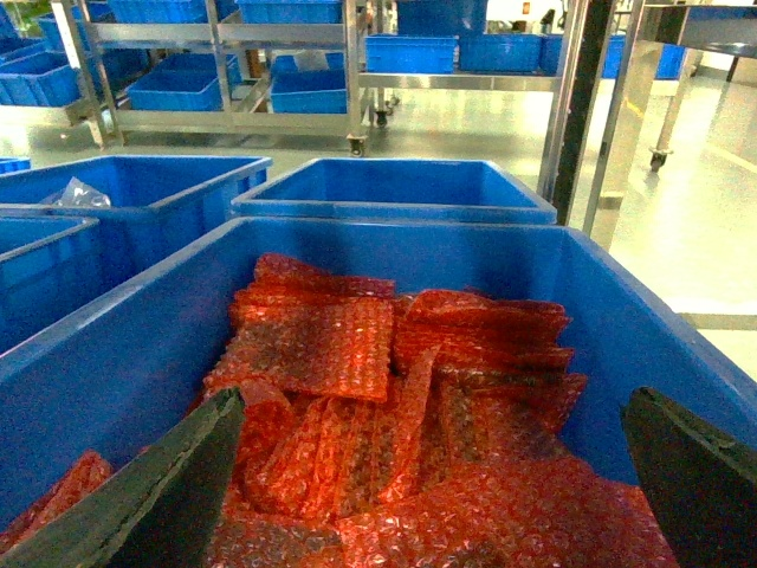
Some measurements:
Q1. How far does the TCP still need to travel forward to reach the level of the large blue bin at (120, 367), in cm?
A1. 14.4 centimeters ahead.

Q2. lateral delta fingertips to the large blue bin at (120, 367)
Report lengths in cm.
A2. 17.1 centimeters left, approximately.

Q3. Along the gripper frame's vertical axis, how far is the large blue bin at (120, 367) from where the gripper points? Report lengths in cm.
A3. You'd move 11.0 centimeters down.

